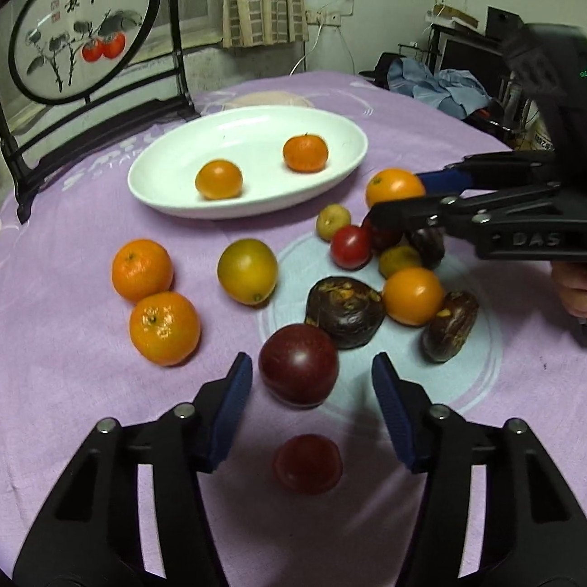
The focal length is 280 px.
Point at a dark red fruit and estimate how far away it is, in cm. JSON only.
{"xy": [299, 365], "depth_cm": 11.6}
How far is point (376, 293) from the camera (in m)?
0.158
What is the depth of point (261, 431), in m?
0.126
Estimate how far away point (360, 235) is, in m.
0.182
